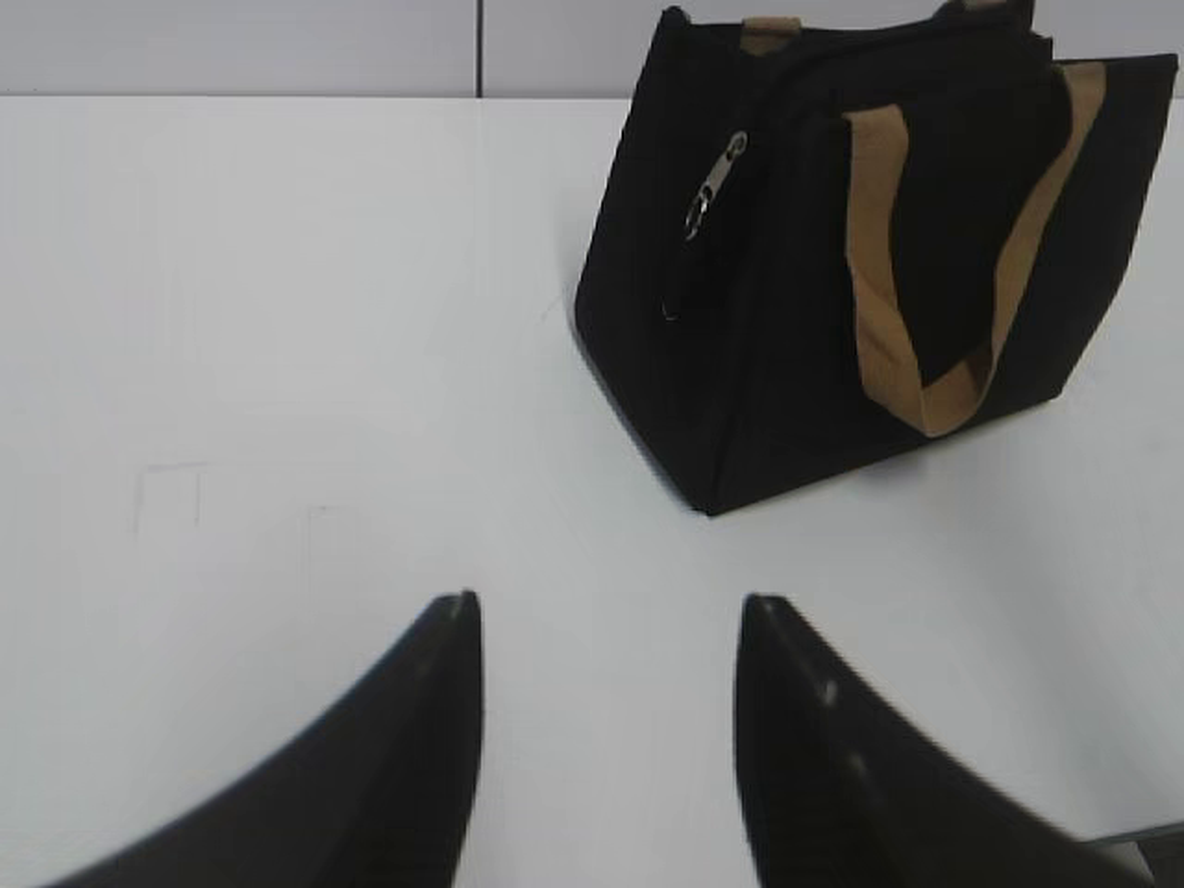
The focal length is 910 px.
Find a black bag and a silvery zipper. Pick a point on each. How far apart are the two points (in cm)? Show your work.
Black bag: pixel (814, 278), depth ≈ 33.9 cm
Silvery zipper: pixel (716, 185), depth ≈ 34.6 cm
Gap in the image plane ≈ 5.1 cm
Depth gap = 34.6 − 33.9 = 0.7 cm
Straight-line distance = √(gap in the image plane² + depth gap²) = √(5.1² + 0.7²) = 5.1 cm
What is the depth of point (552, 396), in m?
0.474
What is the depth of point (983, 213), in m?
0.355
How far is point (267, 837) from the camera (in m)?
0.067
